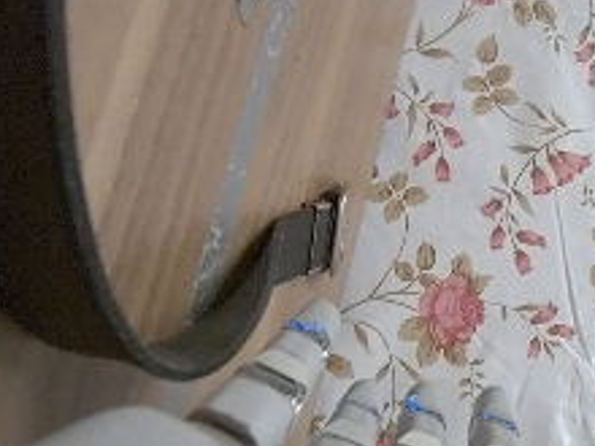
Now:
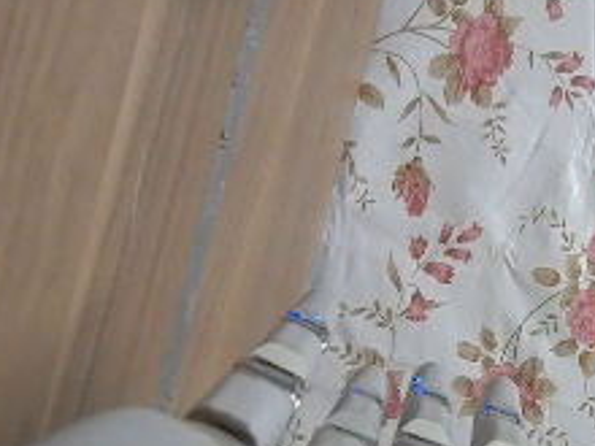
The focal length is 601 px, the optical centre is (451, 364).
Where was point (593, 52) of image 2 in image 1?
[568, 301]
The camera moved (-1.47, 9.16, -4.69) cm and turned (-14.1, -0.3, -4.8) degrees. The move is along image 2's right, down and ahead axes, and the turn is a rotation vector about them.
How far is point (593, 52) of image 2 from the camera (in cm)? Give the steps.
In image 1: (568, 301)
Lens distortion: small, but non-square pixels can throw off triangulation
Estimated depth ~ 54.3 cm
